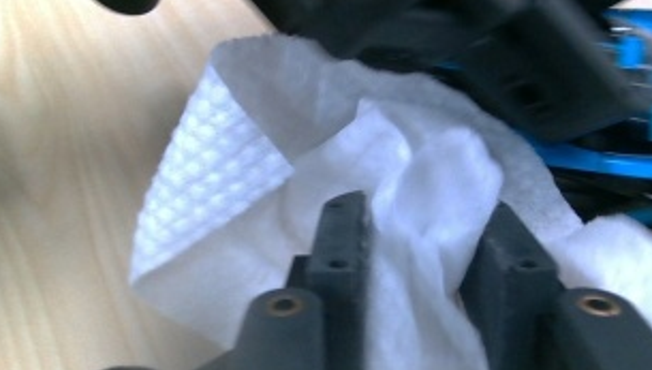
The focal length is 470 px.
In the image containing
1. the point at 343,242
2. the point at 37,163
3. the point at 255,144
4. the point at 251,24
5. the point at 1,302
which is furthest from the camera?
the point at 251,24

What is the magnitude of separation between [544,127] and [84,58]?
0.196m

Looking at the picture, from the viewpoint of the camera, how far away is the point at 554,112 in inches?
3.75

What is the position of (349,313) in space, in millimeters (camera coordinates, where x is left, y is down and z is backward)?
(-4, 19, -70)

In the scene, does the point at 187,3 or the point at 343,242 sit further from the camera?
the point at 187,3

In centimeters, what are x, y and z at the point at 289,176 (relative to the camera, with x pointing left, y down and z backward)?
(0.8, -0.2, -11.0)

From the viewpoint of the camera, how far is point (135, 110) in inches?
7.43

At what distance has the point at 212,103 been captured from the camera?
4.40 inches

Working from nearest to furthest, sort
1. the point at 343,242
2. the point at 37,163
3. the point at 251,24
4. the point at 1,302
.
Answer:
the point at 343,242
the point at 1,302
the point at 37,163
the point at 251,24

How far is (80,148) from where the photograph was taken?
183 millimetres

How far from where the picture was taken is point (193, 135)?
0.376 ft

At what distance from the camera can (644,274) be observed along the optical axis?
0.258 feet

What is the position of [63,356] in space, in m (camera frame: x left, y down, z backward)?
(0.074, 0.048, -0.136)

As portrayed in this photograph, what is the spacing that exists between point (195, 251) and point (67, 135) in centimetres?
10.8

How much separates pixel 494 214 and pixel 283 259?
5.4cm

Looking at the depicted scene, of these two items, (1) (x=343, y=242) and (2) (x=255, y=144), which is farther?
(2) (x=255, y=144)

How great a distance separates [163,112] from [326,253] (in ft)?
0.434

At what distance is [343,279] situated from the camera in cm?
6.9

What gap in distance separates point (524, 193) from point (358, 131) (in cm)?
3.8

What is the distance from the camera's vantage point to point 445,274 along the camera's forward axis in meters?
0.081

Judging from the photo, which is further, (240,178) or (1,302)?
(1,302)

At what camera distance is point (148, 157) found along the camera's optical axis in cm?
17.3

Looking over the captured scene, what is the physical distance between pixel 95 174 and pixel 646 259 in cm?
17.0
